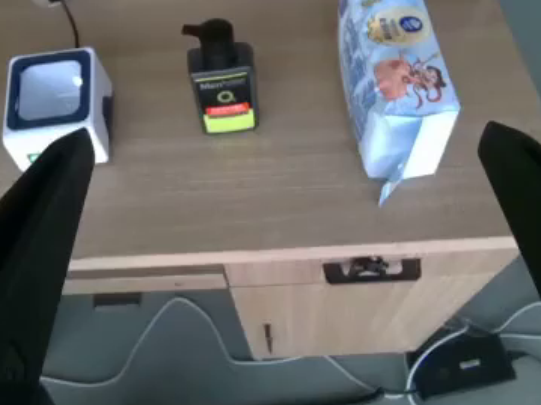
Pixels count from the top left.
Prompt: Please state where the bottle is relative to the camera as three numbers (x, y, z) in cm, using axes x right, y down, z forward.
Response: (-2.2, -9.7, 45.0)

